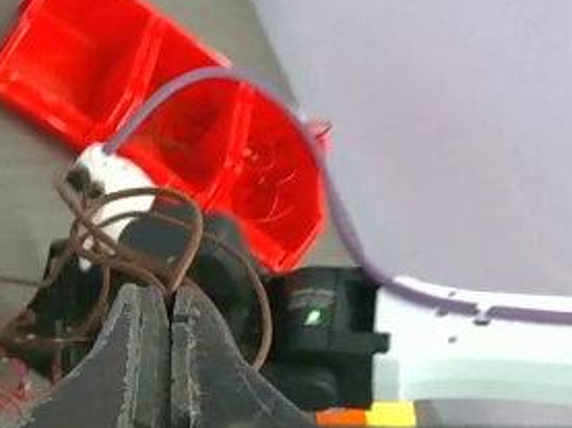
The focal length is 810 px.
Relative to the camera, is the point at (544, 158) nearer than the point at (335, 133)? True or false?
true
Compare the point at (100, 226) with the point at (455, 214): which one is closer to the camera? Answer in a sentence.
The point at (100, 226) is closer to the camera.
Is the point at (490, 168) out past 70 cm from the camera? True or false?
true
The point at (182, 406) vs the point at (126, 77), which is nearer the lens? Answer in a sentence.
That would be the point at (182, 406).
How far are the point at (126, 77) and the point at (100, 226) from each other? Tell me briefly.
Around 29.0 cm.
